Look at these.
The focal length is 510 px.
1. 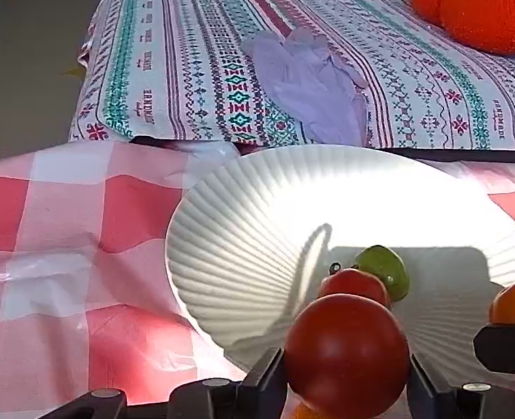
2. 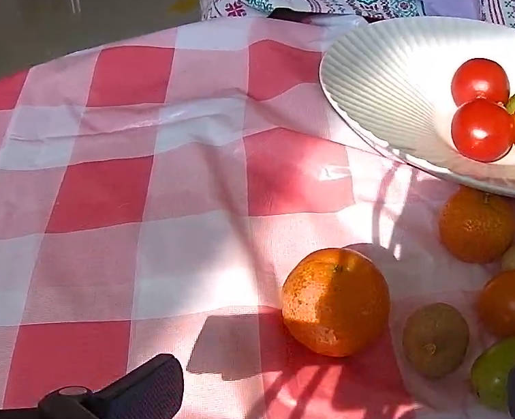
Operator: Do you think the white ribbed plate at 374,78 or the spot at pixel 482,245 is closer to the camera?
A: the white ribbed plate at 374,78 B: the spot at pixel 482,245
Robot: B
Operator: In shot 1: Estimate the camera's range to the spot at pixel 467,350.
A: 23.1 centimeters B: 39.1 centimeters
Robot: A
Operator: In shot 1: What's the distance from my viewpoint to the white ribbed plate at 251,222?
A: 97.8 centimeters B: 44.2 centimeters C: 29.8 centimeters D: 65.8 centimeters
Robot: C
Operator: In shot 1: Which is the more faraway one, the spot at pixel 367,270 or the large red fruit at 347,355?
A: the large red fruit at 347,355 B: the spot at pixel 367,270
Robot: B
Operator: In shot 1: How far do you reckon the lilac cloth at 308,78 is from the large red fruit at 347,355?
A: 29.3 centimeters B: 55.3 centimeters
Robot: A
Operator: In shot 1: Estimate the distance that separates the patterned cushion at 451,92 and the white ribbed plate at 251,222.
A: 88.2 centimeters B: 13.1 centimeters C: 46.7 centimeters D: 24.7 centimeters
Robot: D
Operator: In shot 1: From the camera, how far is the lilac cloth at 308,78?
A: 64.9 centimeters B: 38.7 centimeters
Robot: B
